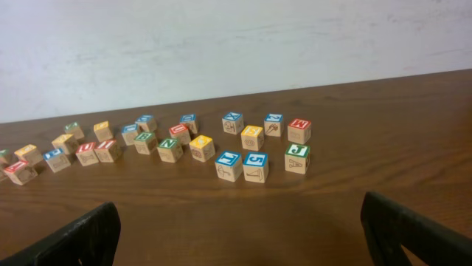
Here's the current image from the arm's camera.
The yellow-faced cube at <202, 146> is roughly 3.7 cm across.
The z-distance from the camera to the yellow-faced cube at <202, 146> is 38.6 cm.
